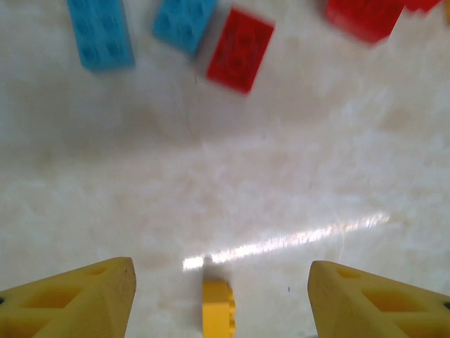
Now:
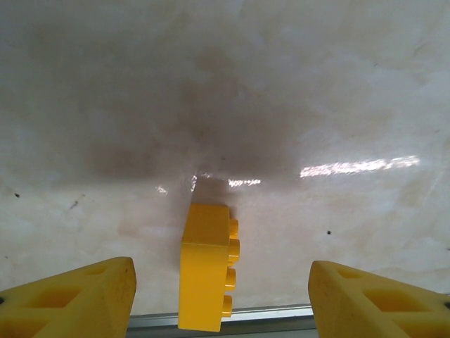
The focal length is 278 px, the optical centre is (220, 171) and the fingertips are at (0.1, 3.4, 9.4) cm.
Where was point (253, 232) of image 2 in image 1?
[242, 295]
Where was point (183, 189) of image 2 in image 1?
[197, 271]
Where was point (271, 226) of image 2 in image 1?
[253, 290]
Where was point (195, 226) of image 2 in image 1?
[208, 294]
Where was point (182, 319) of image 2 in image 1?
out of view
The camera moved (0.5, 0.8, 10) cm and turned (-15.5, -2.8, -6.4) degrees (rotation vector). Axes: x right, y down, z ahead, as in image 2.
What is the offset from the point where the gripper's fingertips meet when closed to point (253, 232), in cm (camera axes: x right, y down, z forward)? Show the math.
In image 1: (242, 295)
Lens distortion: small, but the shift is too small to rely on once the turn is undone
Estimated depth ≈ 14.1 cm
Right of the camera = (x - centre x) × depth / focal length = (253 - 220) × 14.1 / 278 = 1.7 cm
Down from the camera = (y - centre y) × depth / focal length = (232 - 171) × 14.1 / 278 = 3.1 cm
From the fingertips = (right, down, depth) - fingertips = (1.7, 3.1, 14.1) - (0.1, 3.4, 9.4) = (1.6, -0.3, 4.7) cm
Is that point where the fingertips would close? no
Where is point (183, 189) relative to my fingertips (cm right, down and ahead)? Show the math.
In image 1: (197, 271)
Lens distortion: small
Corrected for the turn = (197, 271) rotated by (15.5, 2.8, 6.4) degrees = (205, 190)
Shift in x = 205 - 183 = 22 px
Pixels from centre = 205 - 220 = -15 px
Depth = (focal length × move right - pixels from centre × move ahead) / shift = (278 × 0.5 - (-15) × 10) / 22 = (139 - (-150)) / 22 = 289 / 22 = 13.1 cm
Right of the camera = (x - centre x) × depth / focal length = (183 - 220) × 13.1 / 278 = -1.7 cm
Down from the camera = (y - centre y) × depth / focal length = (189 - 171) × 13.1 / 278 = 0.8 cm
From the fingertips = (right, down, depth) - fingertips = (-1.7, 0.8, 13.1) - (0.1, 3.4, 9.4) = (-1.8, -2.6, 3.7) cm
Is that point where the fingertips would close? no
